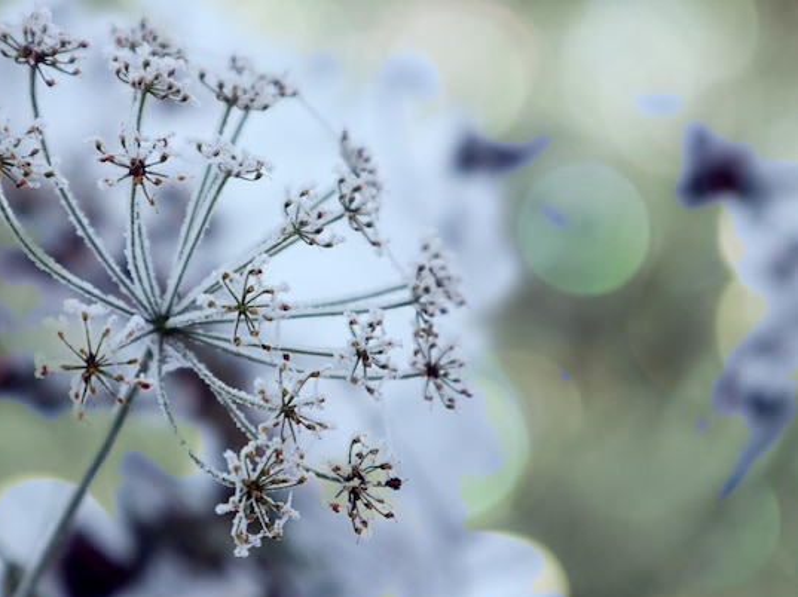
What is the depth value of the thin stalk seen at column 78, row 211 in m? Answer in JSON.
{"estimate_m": 0.15}
